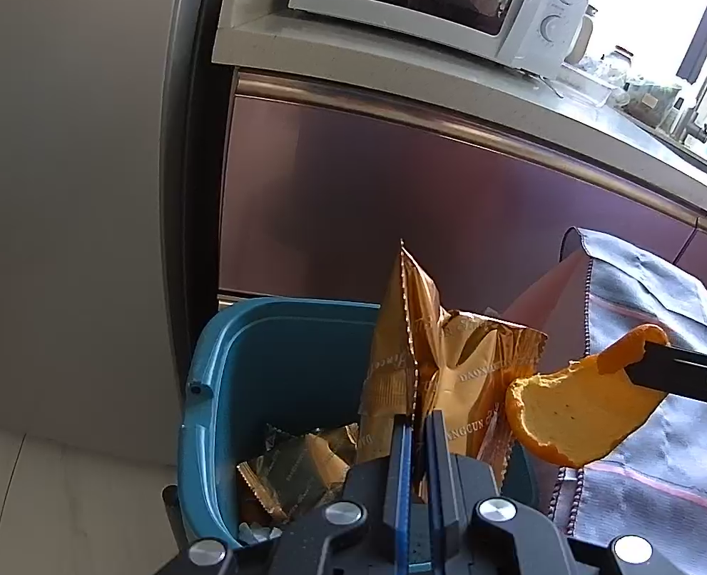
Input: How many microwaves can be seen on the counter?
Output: Just one
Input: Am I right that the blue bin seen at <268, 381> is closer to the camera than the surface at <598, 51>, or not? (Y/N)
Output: Y
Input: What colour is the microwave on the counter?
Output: White
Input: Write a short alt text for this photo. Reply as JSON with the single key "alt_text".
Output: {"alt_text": "A black gripper holds a shiny wrapper over an open bin in a kitchen, with a piece of orange peel held beside it."}
